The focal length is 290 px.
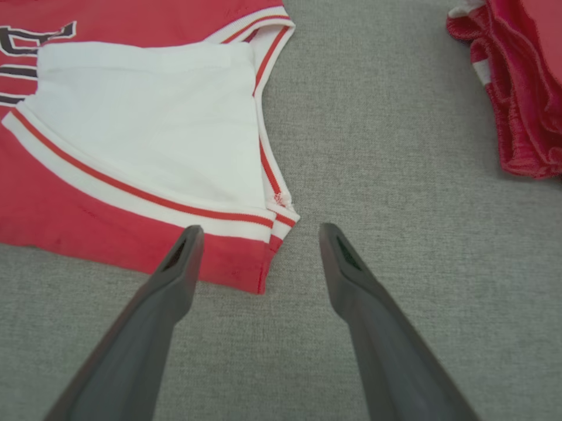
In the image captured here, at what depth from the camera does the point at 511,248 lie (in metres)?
0.164

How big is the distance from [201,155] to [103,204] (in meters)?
0.056

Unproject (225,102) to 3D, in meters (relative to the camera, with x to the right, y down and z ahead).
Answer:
(-0.032, -0.062, 0.163)

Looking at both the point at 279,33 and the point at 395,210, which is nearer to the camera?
the point at 395,210

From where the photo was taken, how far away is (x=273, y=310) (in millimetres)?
141

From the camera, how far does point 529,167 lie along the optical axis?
16.2cm

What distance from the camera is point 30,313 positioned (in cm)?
12.8

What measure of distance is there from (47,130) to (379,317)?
184mm

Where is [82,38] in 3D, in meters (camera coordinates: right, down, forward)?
(-0.134, -0.118, 0.179)

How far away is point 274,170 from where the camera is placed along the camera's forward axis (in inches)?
6.11

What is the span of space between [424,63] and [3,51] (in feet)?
0.954

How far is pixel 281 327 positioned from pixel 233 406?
4.1 centimetres

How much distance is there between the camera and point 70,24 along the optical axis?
7.22 inches

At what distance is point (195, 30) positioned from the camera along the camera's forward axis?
19.0 cm

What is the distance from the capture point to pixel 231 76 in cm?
17.0

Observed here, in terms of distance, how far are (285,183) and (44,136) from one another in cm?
13.6

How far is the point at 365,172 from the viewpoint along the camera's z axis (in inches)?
6.65

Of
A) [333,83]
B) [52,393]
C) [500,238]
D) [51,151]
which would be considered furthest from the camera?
[333,83]

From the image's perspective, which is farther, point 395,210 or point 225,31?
point 225,31

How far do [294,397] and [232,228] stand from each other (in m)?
0.083

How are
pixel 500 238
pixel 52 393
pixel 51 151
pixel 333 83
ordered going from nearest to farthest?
1. pixel 52 393
2. pixel 51 151
3. pixel 500 238
4. pixel 333 83

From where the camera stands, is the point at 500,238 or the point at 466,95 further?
the point at 466,95

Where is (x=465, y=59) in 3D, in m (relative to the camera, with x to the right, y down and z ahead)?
(0.128, -0.106, 0.211)
